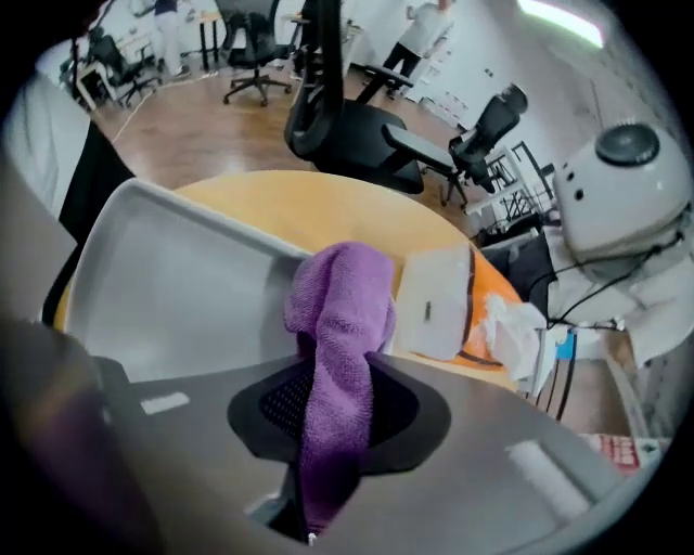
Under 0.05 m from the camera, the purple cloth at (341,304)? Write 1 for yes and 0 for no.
0
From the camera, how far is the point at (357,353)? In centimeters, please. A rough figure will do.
8 cm.
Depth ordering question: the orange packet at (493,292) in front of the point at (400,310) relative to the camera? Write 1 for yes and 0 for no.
1
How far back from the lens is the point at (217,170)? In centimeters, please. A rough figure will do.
78 cm.
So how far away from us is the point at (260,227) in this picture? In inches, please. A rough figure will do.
5 in.
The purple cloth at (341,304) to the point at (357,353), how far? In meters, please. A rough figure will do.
0.03 m.
